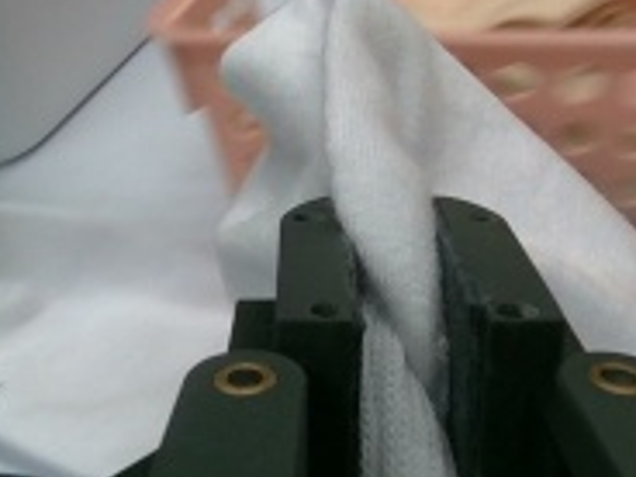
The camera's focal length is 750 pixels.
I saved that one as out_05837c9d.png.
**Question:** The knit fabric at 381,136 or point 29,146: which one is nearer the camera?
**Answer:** The closer one is the knit fabric at 381,136.

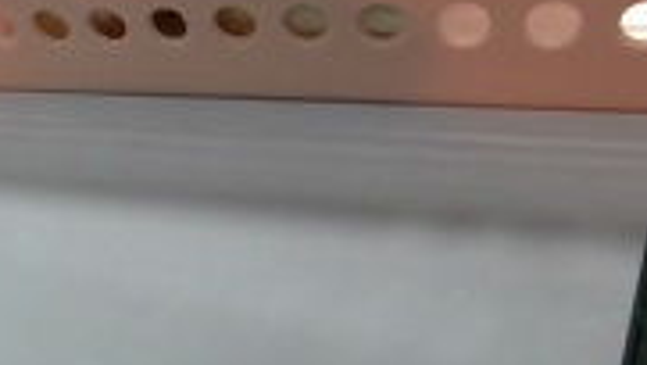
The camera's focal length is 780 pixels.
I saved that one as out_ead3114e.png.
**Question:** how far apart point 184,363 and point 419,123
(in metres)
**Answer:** 0.071 m or so.

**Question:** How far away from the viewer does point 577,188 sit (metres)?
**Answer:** Around 0.150 m.

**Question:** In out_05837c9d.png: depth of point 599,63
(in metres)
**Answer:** Looks like 0.169 m.

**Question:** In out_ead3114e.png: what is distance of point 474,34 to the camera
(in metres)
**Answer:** About 0.151 m from the camera.

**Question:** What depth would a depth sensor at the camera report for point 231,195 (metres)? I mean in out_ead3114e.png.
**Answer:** Close to 0.160 m.

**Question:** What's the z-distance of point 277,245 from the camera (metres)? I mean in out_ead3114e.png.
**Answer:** Estimated at 0.150 m.

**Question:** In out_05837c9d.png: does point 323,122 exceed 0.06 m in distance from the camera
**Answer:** Yes

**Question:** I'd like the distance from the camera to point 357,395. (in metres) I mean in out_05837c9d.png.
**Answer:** I'd say 0.079 m.

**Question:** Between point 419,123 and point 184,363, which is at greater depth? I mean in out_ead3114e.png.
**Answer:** Point 419,123 is the more distant one.

